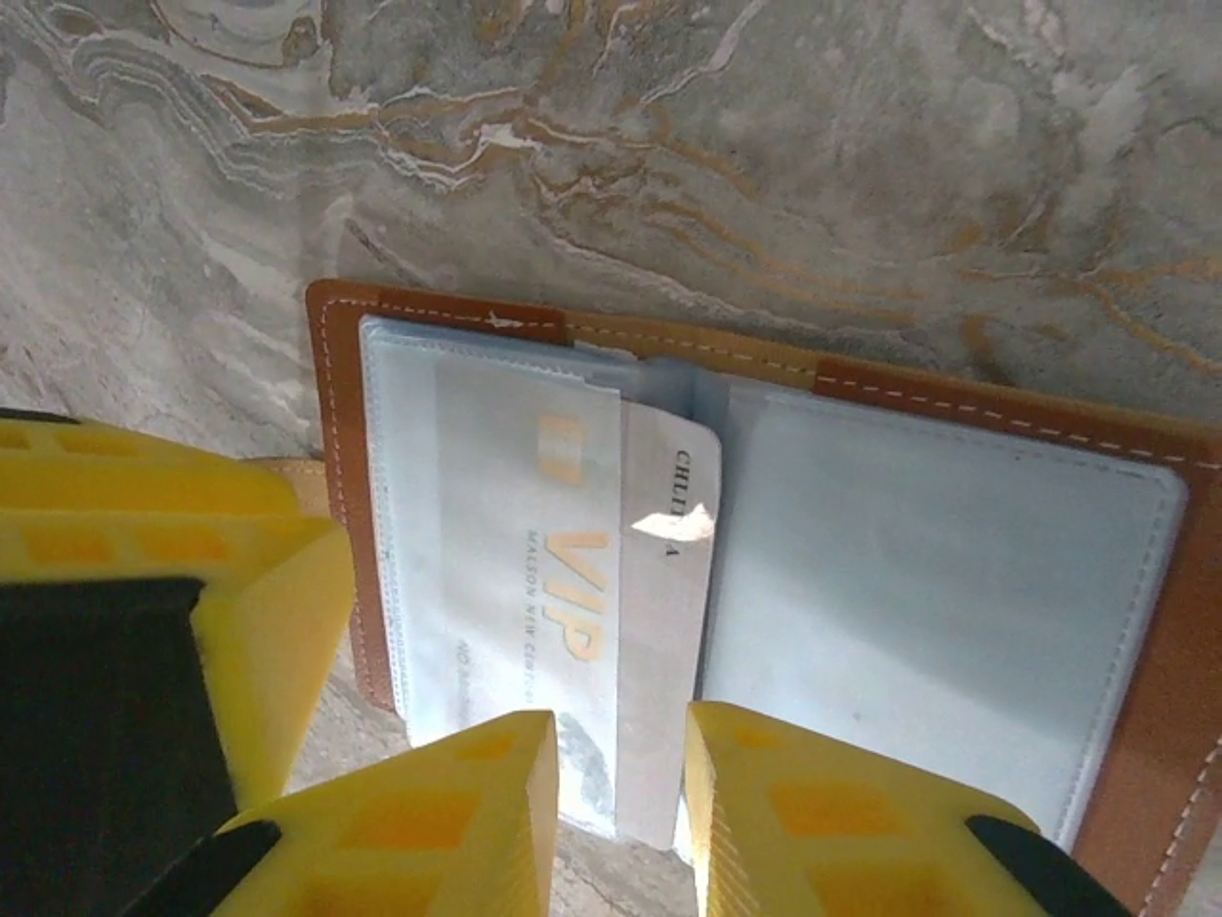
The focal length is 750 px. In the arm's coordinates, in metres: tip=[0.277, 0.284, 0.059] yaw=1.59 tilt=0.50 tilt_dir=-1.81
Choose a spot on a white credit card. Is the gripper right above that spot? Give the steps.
White credit card: at (673, 453)
Spot straight below the gripper: (711, 624)
Error right in the picture ≈ -0.006 m
Error up in the picture ≈ 0.029 m
Picture right, in the arm's axes = (cos(yaw), sin(yaw)) = (cos(1.59), sin(1.59)) = (-0.019, 1.000)
Picture up, in the arm's axes = (-sin(yaw), cos(yaw)) = (-1.000, -0.019)
Move = error right × picture right + error up × picture up = -0.006 × (-0.019, 1.000) + 0.029 × (-1.000, -0.019) = (-0.029, -0.007) m
New position = tip + move = (0.277, 0.284) + (-0.029, -0.007) = (0.248, 0.277) m
Length of the move = √((-0.029)² + (-0.007)²) = 0.030 m
Lined up (within 0.02 m)? 0.030 ≥ 0.02, so no
